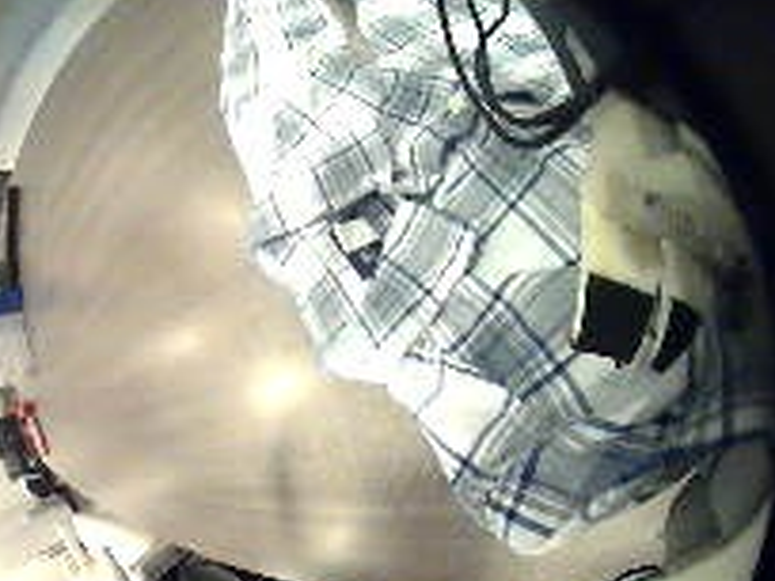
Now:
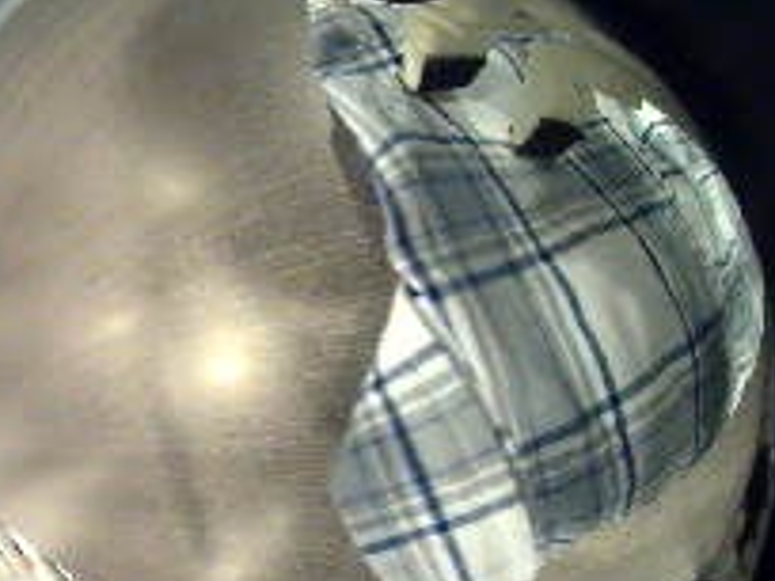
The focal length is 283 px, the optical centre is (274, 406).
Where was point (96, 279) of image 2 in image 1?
[186, 290]
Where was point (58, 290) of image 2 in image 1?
[163, 297]
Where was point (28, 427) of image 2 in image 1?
[130, 388]
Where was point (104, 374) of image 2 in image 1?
[189, 340]
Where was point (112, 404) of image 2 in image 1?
[192, 358]
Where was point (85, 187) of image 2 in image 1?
[177, 242]
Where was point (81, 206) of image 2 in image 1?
[175, 252]
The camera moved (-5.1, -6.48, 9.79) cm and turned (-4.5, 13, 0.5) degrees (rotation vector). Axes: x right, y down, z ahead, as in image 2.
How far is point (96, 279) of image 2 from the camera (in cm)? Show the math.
In image 1: (186, 290)
Lens distortion: too large to triangulate
Depth ≈ 11.3 cm
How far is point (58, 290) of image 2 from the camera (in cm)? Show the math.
In image 1: (163, 297)
Lens distortion: too large to triangulate
Depth ≈ 12.5 cm
